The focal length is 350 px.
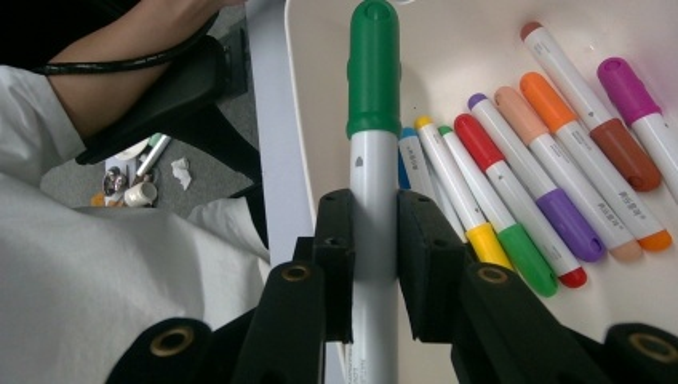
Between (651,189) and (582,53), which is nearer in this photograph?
(651,189)

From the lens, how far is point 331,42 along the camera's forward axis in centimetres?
20.1

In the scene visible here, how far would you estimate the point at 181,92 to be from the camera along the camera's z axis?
1.241 feet

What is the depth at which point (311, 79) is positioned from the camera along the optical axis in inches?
6.71

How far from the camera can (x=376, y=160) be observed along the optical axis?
3.69 inches

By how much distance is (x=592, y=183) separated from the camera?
212 millimetres

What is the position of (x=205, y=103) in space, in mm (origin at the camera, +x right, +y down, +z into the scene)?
(-146, -97, 382)

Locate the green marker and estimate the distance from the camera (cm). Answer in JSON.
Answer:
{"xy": [373, 120], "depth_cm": 9.5}

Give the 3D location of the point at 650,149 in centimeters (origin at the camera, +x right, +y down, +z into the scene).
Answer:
(18.5, -2.5, 20.5)

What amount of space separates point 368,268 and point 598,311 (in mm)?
195

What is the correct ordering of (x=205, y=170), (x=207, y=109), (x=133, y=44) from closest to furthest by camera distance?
(x=133, y=44)
(x=207, y=109)
(x=205, y=170)

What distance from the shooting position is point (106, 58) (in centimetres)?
35.8

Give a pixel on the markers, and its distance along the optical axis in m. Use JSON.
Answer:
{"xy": [552, 160], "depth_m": 0.222}

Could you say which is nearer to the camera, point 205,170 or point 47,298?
point 47,298

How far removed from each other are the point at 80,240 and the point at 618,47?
47.7 centimetres

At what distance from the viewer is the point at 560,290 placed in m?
0.21

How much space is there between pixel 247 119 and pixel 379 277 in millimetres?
1283

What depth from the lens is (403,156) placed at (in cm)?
25.0

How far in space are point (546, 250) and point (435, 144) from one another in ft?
0.32
